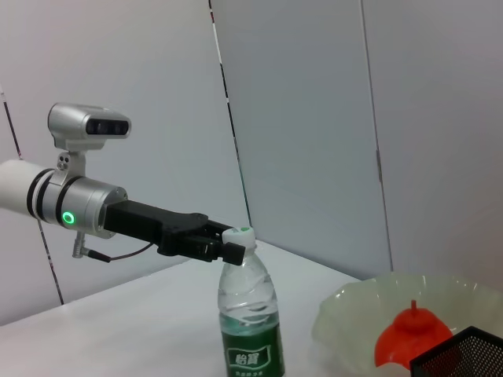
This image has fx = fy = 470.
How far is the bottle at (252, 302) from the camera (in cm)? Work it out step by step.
Real size: about 5.7 cm
Edges: (218, 306), (276, 300)
Size in pixels = sqrt((276 - 218)^2 + (306 - 300)^2) = 58 px
Distance = focal length * real size / size in pixels = 470 * 5.7 / 58 = 46.2 cm
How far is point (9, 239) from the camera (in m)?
0.834
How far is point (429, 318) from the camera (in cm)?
49.0
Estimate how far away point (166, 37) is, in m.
0.929
